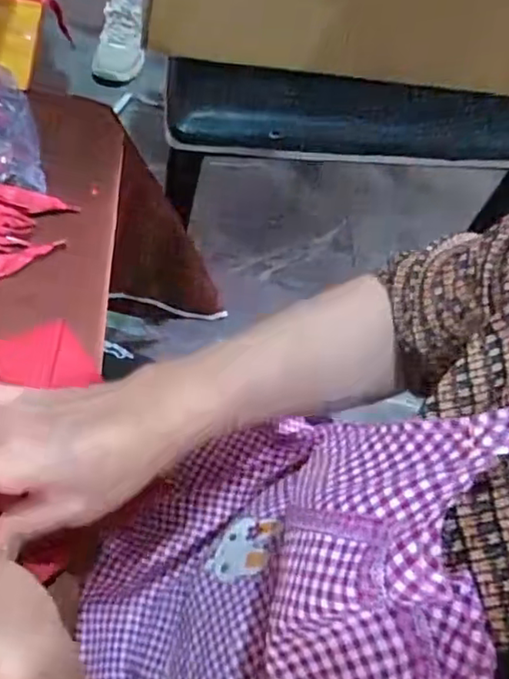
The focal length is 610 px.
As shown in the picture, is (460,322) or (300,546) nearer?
(300,546)

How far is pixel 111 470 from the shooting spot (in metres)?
0.319

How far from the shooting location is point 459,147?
2.425 feet

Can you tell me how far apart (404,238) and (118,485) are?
2.951 feet

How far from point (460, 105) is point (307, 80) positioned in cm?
17.5

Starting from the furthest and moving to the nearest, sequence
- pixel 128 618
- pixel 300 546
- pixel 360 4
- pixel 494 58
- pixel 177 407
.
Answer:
pixel 494 58, pixel 360 4, pixel 128 618, pixel 177 407, pixel 300 546

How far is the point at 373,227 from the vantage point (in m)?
1.110

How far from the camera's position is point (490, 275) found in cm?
33.1

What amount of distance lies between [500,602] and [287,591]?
0.082m

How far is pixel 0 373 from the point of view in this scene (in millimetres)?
381

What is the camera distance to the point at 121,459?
1.052 ft

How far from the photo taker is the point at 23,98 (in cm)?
50.2

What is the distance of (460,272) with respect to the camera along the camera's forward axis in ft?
1.187

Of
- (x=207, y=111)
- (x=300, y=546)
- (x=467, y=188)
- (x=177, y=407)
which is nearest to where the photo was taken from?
(x=300, y=546)

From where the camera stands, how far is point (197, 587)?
16.15 inches

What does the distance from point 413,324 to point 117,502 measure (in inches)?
7.93

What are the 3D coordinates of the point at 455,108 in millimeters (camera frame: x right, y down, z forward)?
(214, -260, 729)

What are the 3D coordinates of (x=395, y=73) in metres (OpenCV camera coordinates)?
(0.176, -0.352, 0.842)

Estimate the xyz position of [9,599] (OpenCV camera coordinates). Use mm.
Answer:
(-112, 118, 269)

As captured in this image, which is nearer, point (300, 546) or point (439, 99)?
point (300, 546)

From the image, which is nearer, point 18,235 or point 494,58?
point 18,235

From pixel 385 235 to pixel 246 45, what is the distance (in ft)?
1.513

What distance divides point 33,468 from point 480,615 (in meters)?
0.201
